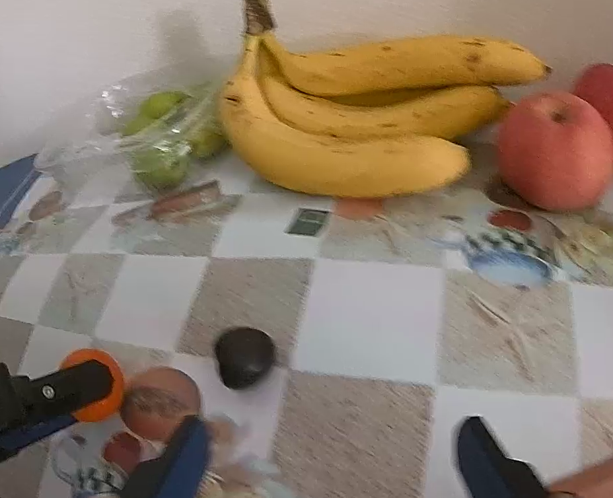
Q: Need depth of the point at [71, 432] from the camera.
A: Measured from the camera, the point at [71, 432] is 18.4cm away.
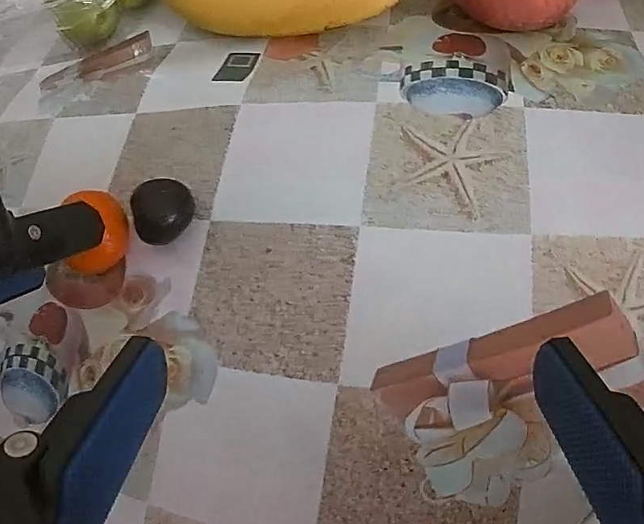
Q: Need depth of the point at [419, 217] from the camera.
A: Measured from the camera, the point at [419, 217] is 18.8cm away.
